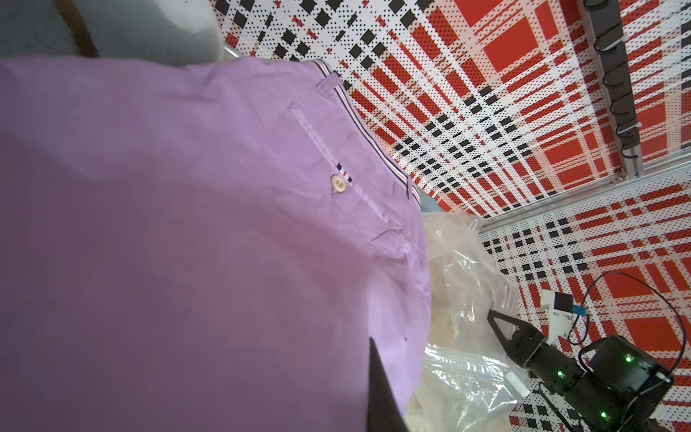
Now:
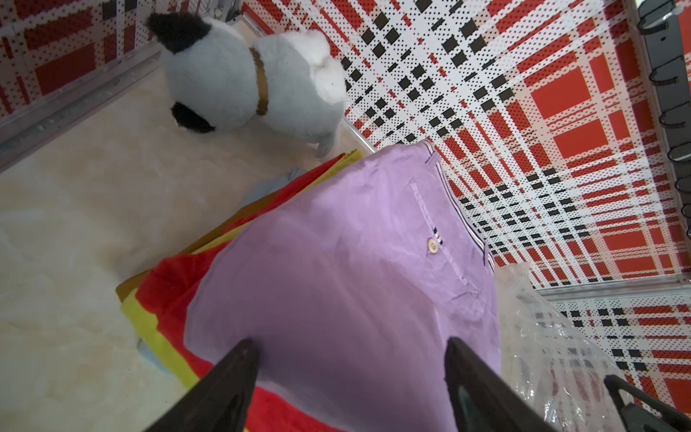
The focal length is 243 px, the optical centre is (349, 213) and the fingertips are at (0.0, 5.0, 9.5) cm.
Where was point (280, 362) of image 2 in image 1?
out of view
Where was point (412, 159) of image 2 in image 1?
[289, 78]
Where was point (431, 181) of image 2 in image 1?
[326, 109]
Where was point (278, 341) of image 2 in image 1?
out of view
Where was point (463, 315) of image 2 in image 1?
[386, 255]
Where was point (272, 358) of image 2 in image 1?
out of view
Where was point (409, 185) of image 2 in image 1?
[289, 110]
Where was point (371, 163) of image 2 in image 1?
[200, 69]
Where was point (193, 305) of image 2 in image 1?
out of view
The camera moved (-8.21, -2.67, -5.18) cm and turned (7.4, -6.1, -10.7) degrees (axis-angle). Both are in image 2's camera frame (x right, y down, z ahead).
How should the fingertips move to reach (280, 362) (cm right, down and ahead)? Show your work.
Same point in image 1: out of view, so can't triangulate
Depth ≈ 9.4 cm
Right of the camera ≈ -2.7 cm
Down from the camera ≈ 5.4 cm
Offset = (right, down, depth) - fingertips = (-2.7, 5.4, 9.4) - (0.0, 5.0, 9.5) = (-2.7, 0.4, -0.1) cm
Is that point where the fingertips would close? maybe
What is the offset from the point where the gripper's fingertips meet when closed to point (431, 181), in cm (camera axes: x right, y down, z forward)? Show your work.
Same point in image 1: (326, 109)
Lens distortion: small
With the camera's turn undone = (326, 109) rotated by (-7.4, 6.1, 10.7) degrees = (368, 144)
Disparity in x = 368 - 431 = -63 px
Pixels from centre = 368 - 349 = 19 px
Depth = (focal length · move right - pixels from centre · move ahead) / disparity = (243 · (-8.21) - 19 · (-5.18)) / (-63) = (-1995.03 - (-98.42)) / (-63) = -1896.61 / (-63) = 30.1 cm
Right of the camera ≈ 10.2 cm
Down from the camera ≈ -3.7 cm
Offset = (right, down, depth) - fingertips = (10.2, -3.7, 30.1) - (0.0, 5.0, 9.5) = (10.2, -8.7, 20.6) cm
Is that point where the fingertips would close? no
